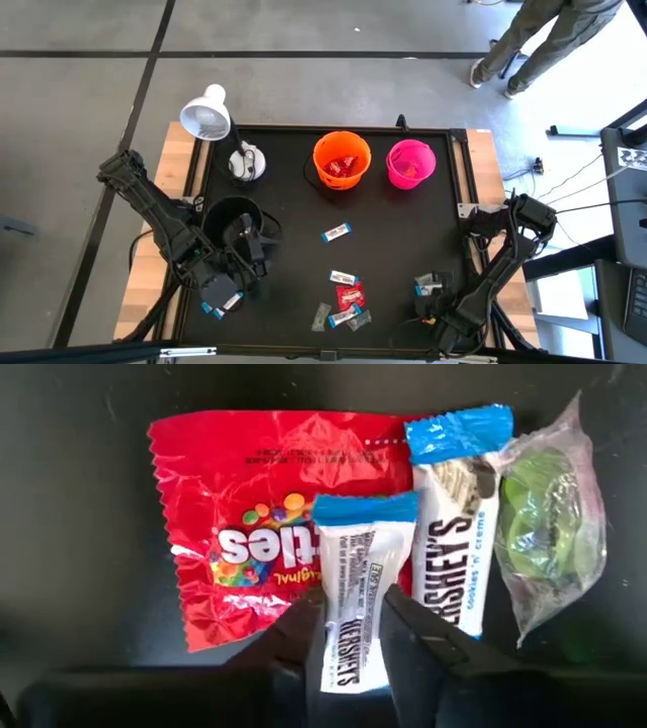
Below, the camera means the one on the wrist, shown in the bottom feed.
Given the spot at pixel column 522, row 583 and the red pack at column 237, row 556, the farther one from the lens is the spot at pixel column 522, row 583.
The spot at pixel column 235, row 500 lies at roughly 0.091 meters from the camera.
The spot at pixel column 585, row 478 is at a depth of 0.105 meters.
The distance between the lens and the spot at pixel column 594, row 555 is 0.111 meters.
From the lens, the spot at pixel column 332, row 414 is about 0.092 meters away.
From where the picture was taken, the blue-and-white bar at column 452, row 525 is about 0.099 meters away.
